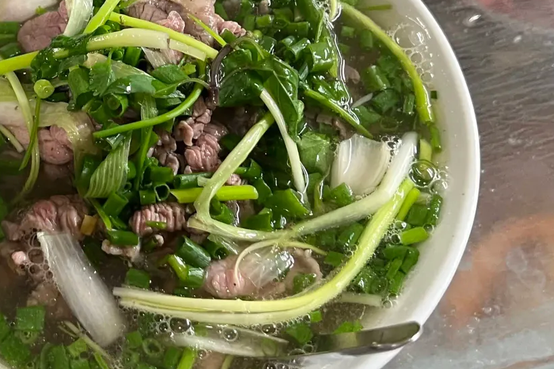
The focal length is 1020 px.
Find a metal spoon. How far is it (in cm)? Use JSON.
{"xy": [366, 340], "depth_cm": 29.1}
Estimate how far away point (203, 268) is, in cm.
32.0
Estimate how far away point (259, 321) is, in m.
0.310
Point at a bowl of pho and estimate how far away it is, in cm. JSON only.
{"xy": [153, 160], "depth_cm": 32.0}
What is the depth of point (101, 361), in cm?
31.1
